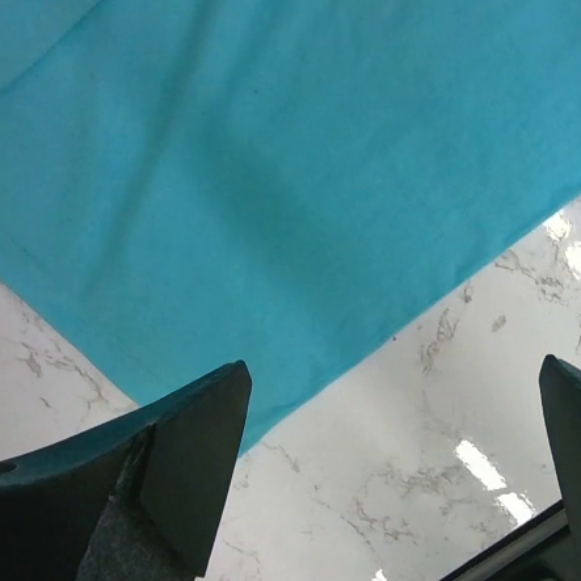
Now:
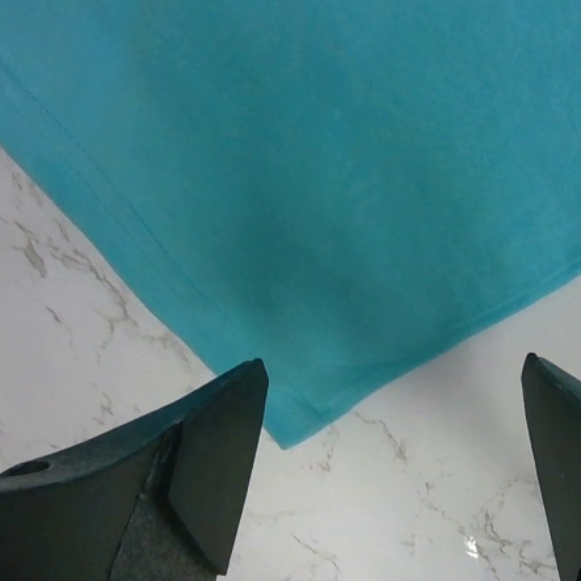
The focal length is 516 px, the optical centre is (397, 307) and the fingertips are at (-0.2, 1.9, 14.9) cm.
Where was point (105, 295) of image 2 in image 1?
[85, 385]
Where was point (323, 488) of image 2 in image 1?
[244, 501]
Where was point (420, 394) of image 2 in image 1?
[303, 424]
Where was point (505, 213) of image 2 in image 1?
[340, 310]
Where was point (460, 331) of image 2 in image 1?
[323, 381]
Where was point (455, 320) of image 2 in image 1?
[320, 375]
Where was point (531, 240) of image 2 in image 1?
[357, 324]
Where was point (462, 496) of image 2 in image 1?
[340, 491]
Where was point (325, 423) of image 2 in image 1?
[243, 452]
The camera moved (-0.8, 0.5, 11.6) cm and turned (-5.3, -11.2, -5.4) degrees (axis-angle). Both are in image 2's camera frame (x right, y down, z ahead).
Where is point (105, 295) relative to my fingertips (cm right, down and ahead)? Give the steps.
In image 1: (85, 385)
Lens distortion: small
Corrected for the turn = (85, 385) rotated by (5.3, 11.2, 5.4) degrees = (208, 310)
Disparity in x = 208 - 105 = 103 px
Pixels from centre = 208 - 397 = -189 px
Depth = (focal length × move right - pixels from centre × move ahead) / disparity = (516 × (-0.8) - (-189) × 11.6) / 103 = (-412.8 - (-2192.4)) / 103 = 1779.6 / 103 = 17.3 cm
Right of the camera = (x - centre x) × depth / focal length = (105 - 397) × 17.3 / 516 = -9.8 cm
Down from the camera = (y - centre y) × depth / focal length = (295 - 307) × 17.3 / 516 = -0.4 cm
Offset = (right, down, depth) - fingertips = (-9.8, -0.4, 17.3) - (-0.2, 1.9, 14.9) = (-9.6, -2.3, 2.4) cm
Between the fingers? no
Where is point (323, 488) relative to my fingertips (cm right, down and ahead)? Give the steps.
In image 1: (244, 501)
Lens distortion: small
Corrected for the turn = (244, 501) rotated by (5.3, 11.2, 5.4) degrees = (338, 432)
Disparity in y = 432 - 488 = -56 px
Pixels from centre = 432 - 307 = 125 px
Depth = (focal length × move down - pixels from centre × move ahead) / disparity = (516 × 0.5 - 125 × 11.6) / (-56) = (258 - 1450) / (-56) = -1192 / (-56) = 21.3 cm
Right of the camera = (x - centre x) × depth / focal length = (323 - 397) × 21.3 / 516 = -3.1 cm
Down from the camera = (y - centre y) × depth / focal length = (488 - 307) × 21.3 / 516 = 7.5 cm
Offset = (right, down, depth) - fingertips = (-3.1, 7.5, 21.3) - (-0.2, 1.9, 14.9) = (-2.9, 5.6, 6.4) cm
Between the fingers? no
